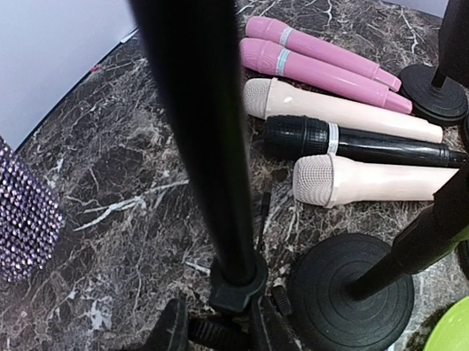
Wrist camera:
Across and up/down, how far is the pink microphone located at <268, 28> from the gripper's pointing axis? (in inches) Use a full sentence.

It's 2.9 in right and 3.1 in up in the gripper's frame.

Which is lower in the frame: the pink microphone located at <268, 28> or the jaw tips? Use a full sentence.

The jaw tips are lower in the frame.

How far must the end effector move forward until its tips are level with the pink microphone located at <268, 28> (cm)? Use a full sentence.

Ignoring sideways offset, the pink microphone located at <268, 28> is ahead of the fingertips along the gripper's axis by 37.7 cm.

